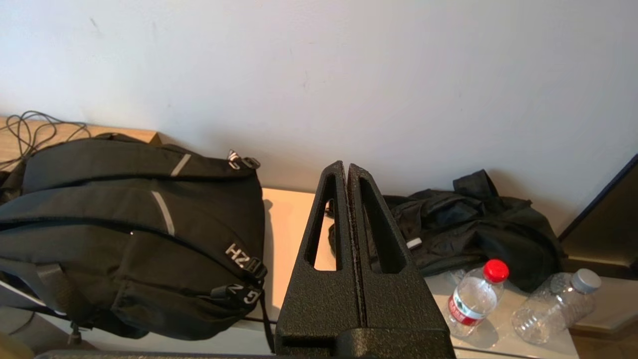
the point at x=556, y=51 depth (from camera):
531 mm
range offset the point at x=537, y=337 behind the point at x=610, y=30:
113 mm
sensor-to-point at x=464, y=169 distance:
744 mm
